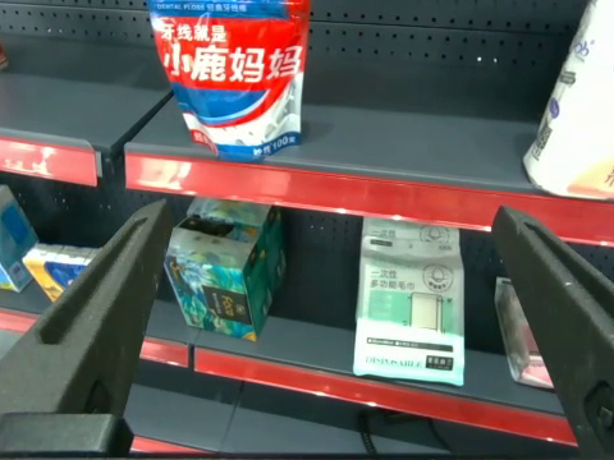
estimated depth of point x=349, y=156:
42 cm
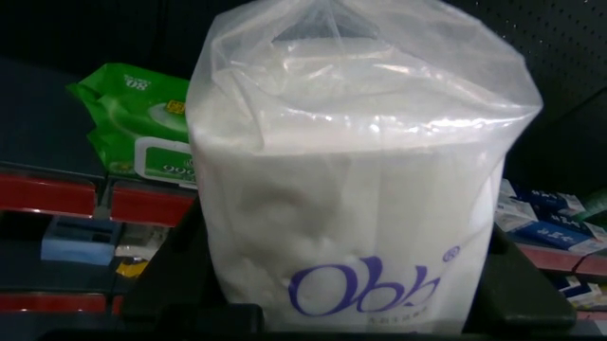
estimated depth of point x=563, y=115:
64 cm
